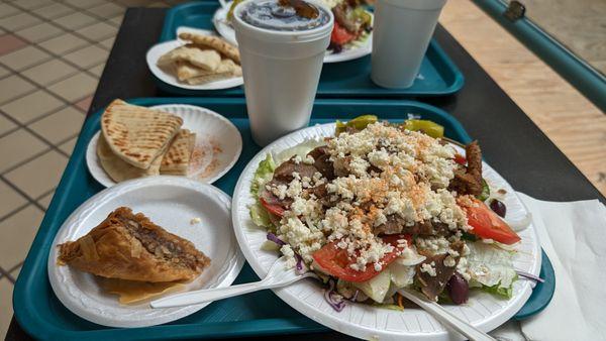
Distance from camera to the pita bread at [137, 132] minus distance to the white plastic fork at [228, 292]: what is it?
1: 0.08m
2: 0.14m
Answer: 2
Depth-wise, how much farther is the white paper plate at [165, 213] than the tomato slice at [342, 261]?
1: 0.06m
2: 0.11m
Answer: 1
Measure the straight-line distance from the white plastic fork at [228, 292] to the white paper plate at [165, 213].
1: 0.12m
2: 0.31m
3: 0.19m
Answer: 1
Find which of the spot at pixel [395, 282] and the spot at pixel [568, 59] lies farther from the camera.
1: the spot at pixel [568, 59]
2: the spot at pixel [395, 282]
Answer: 1
